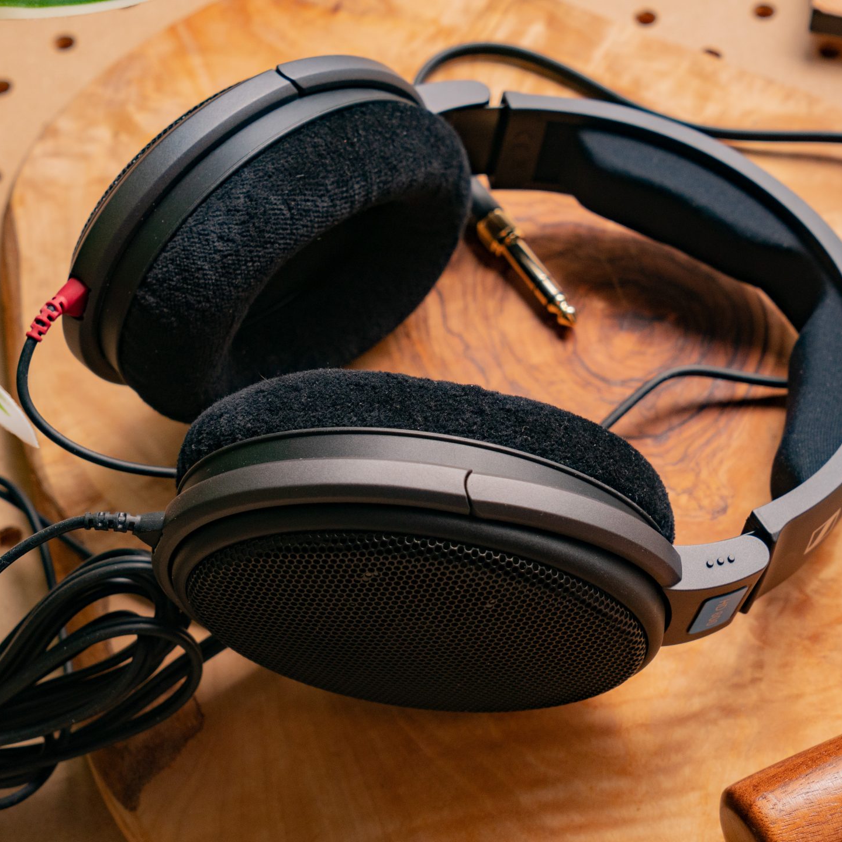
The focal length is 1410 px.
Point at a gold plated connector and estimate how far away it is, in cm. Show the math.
Pixel: (525, 262)
Endpoints: (485, 216), (573, 325)
Size in pixels = √((573 - 485)² + (325 - 216)²) = 140 px
True size ≈ 3.8 cm
Depth = focal length · true size / size in pixels = 1410 · 3.8 / 140 = 38.3 cm
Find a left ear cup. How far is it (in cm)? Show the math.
Pixel: (430, 418)
Endpoints: (197, 418), (651, 463)
Size in pixels = √((651 - 197)² + (463 - 418)²) = 456 px
True size ≈ 9.1 cm
Depth = focal length · true size / size in pixels = 1410 · 9.1 / 456 = 28.1 cm
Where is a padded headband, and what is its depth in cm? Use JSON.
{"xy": [730, 243], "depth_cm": 36.6}
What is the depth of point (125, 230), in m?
0.303
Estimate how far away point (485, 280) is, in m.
0.393
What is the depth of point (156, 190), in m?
0.302
